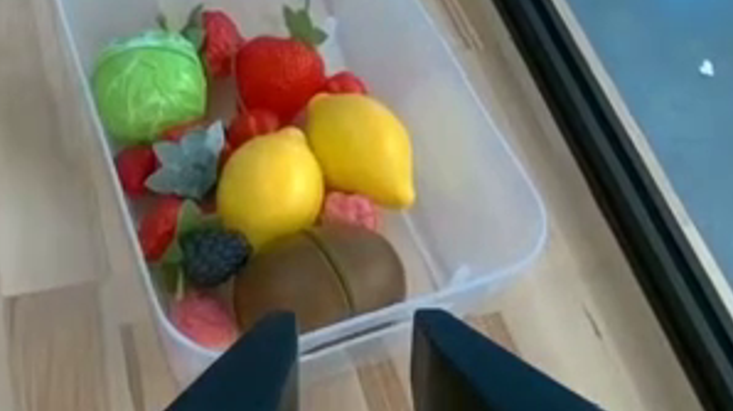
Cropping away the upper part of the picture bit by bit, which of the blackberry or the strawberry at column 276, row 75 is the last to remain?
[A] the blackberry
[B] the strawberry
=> [A] the blackberry
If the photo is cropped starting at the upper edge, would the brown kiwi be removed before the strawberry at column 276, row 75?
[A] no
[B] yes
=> [A] no
